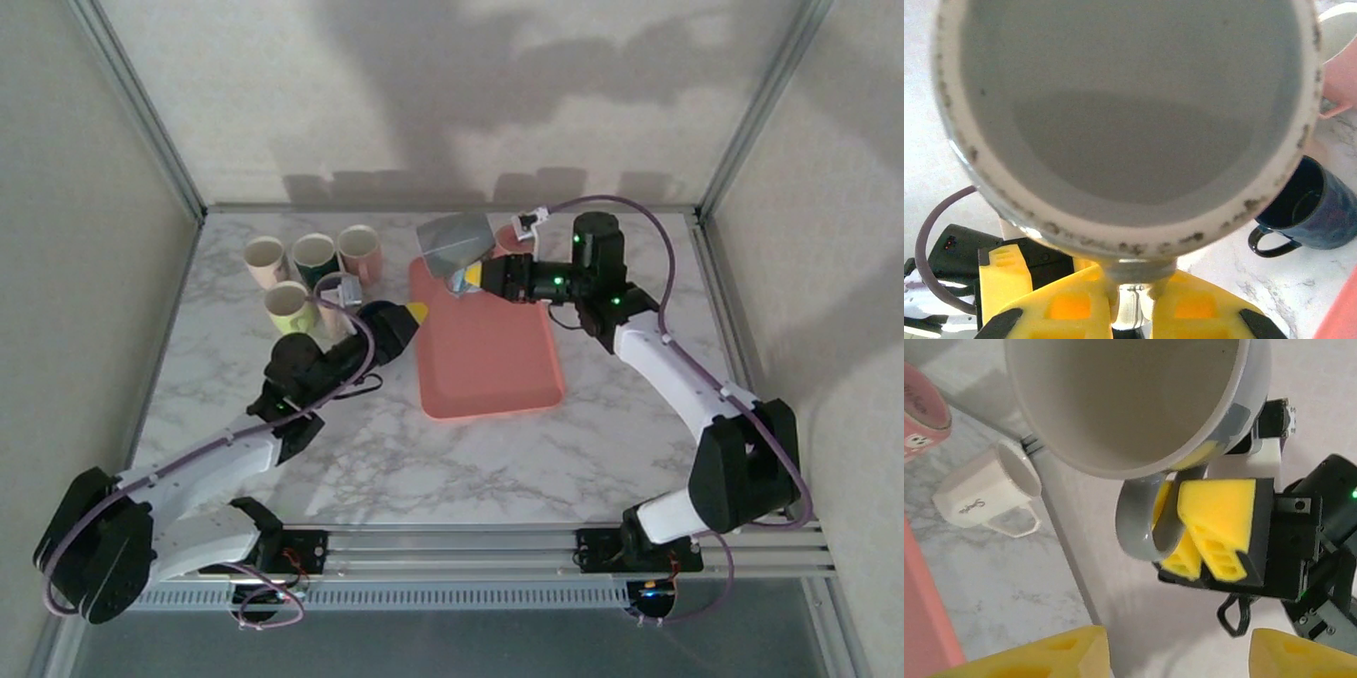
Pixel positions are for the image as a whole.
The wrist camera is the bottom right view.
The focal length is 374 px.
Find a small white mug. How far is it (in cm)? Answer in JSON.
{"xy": [988, 489], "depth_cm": 43.8}
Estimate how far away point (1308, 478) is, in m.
0.292
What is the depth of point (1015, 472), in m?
0.488
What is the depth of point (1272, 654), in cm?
7.5
